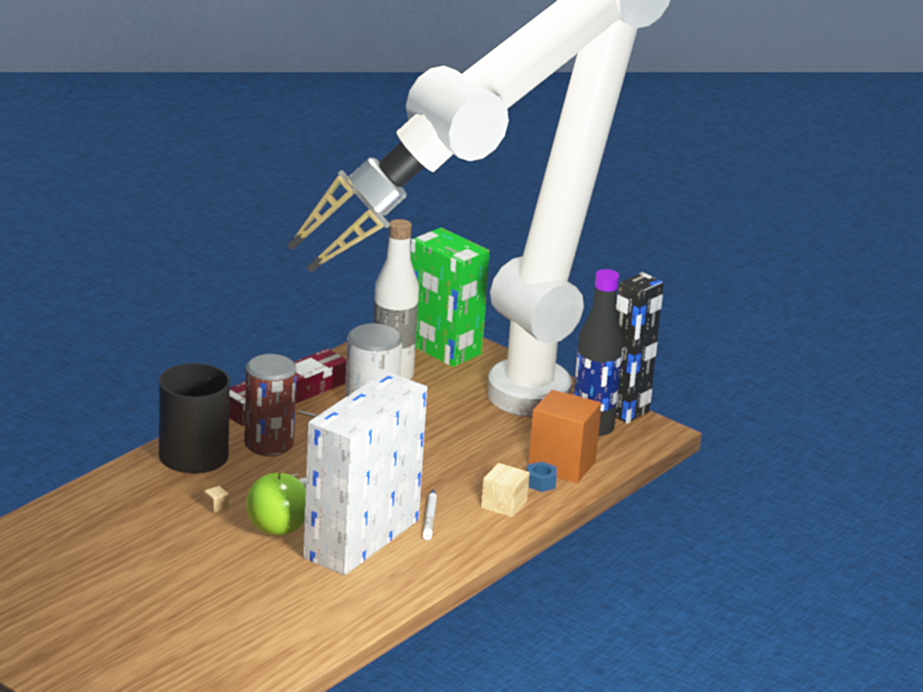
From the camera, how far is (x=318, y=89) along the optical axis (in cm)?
625.3

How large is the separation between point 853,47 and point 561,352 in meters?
1.76

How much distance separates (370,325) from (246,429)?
237mm

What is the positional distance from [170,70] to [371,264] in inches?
43.91

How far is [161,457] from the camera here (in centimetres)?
335.5

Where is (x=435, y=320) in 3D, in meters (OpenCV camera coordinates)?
(-0.037, -0.036, 3.624)

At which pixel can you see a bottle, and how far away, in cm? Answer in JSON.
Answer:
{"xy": [601, 352], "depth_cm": 342.2}

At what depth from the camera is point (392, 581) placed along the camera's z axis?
10.319ft

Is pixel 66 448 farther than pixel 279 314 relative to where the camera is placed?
No

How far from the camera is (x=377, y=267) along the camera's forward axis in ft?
17.83

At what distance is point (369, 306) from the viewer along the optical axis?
5.28 meters

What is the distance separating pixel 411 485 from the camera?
3225 mm

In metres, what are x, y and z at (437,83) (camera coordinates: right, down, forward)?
(-0.029, -0.322, 3.153)

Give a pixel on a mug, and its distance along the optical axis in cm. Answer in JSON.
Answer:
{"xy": [193, 418], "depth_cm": 329.8}

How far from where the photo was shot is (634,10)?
330.1cm

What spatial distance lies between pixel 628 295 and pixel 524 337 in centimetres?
15.6

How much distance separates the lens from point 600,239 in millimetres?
5617

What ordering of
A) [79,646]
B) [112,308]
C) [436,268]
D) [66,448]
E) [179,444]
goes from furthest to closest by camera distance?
[112,308]
[66,448]
[436,268]
[179,444]
[79,646]
